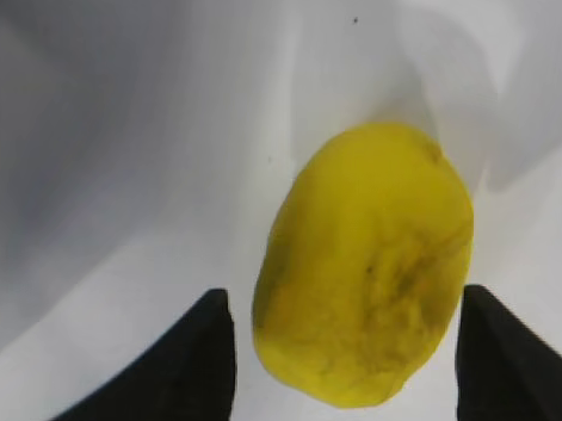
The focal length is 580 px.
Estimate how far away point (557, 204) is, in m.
0.149
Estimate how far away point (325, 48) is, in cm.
14.5
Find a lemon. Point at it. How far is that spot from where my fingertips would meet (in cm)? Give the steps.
Where the fingertips would meet: at (341, 327), depth ~ 12.1 cm
Lemon: at (362, 279), depth ~ 11.6 cm
Forward = object depth - fingertip depth = 11.6 - 12.1 = -0.5 cm
Right of the fingertips ~ 0.4 cm
Down from the fingertips ~ -1.1 cm
Straight-line distance = sqrt(forward**2 + right**2 + down**2) = sqrt((-0.5)**2 + 0.4**2 + (-1.1)**2) = 1.3 cm
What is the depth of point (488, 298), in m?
0.110
